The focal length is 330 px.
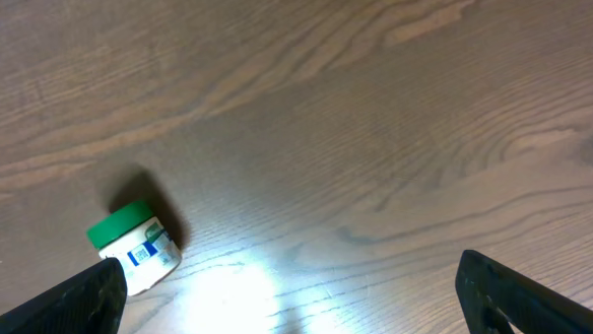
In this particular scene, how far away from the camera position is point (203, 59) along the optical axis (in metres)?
0.376

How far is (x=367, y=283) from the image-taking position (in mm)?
411

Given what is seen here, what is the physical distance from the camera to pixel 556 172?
0.419m

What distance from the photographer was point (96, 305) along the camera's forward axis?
80 millimetres

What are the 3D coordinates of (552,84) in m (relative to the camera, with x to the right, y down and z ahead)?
(0.314, -0.101, 0.411)

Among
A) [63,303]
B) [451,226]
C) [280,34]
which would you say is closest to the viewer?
[63,303]

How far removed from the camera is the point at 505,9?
399mm

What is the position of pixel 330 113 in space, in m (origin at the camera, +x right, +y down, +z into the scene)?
(0.040, -0.064, 0.391)

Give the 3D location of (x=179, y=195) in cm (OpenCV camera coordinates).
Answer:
(-13.9, 3.4, 38.6)

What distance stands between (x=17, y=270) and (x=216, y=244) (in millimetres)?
239

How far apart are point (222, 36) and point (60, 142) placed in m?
0.227

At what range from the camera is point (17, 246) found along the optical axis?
0.376 meters

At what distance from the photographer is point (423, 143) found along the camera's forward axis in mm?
403

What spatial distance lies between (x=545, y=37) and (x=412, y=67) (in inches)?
6.65

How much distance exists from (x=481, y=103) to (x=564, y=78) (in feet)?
0.353

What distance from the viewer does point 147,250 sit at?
1.046ft

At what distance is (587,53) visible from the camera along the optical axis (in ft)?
1.348

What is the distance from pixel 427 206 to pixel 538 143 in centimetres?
15.9

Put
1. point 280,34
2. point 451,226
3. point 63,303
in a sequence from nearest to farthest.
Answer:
point 63,303, point 280,34, point 451,226

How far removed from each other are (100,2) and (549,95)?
0.546 meters

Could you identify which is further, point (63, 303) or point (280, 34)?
point (280, 34)

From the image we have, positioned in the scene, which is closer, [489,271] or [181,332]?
[489,271]
